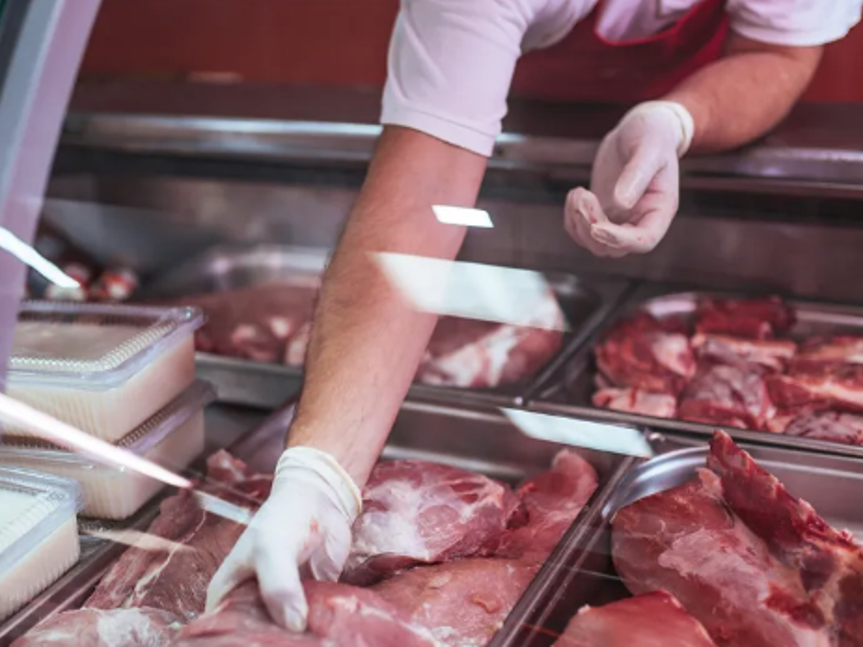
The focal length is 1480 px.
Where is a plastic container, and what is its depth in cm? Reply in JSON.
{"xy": [144, 442], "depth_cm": 131.7}
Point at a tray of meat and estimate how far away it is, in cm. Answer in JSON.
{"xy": [284, 310], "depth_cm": 171.7}
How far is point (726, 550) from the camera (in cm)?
119.1
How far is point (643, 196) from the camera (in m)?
1.271
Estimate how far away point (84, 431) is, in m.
1.296
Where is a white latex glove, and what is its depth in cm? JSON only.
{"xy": [293, 536], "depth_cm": 112.2}
